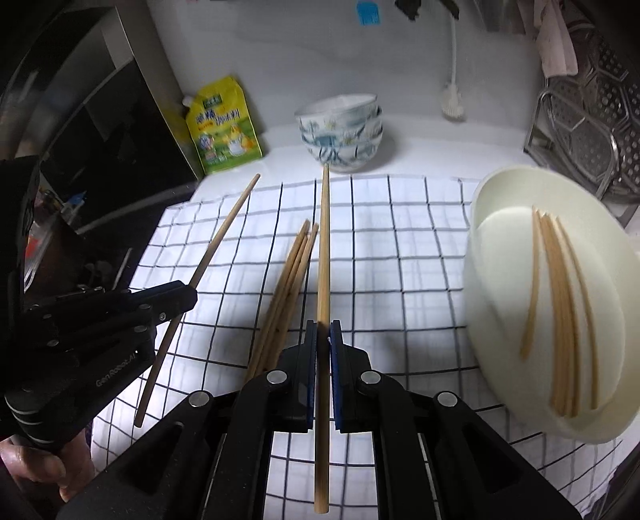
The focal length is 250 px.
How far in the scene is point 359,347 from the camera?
0.671 ft

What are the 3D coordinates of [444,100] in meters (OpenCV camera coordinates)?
(0.212, -0.296, 0.306)

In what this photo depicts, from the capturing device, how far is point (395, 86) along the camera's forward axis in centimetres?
31.2

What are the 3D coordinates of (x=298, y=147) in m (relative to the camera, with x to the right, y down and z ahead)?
(-0.042, -0.233, 0.416)

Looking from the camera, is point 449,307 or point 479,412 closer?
point 479,412

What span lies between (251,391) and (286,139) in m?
0.446

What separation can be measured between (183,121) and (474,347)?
542 millimetres

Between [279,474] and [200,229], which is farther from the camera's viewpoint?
[200,229]

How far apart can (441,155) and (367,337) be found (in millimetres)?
333

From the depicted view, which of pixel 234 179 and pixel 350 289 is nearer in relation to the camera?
pixel 350 289

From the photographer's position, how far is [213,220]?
12.90 inches

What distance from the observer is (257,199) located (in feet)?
1.058

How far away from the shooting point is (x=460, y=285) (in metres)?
0.218

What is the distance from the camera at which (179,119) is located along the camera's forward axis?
32.8cm

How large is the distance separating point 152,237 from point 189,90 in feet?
0.941

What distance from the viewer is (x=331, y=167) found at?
32.8cm

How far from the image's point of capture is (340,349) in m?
0.097

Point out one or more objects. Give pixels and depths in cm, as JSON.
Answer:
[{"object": "checked cloth", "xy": [400, 256], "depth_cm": 24.7}, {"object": "cream bowl", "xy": [500, 224], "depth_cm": 21.8}]
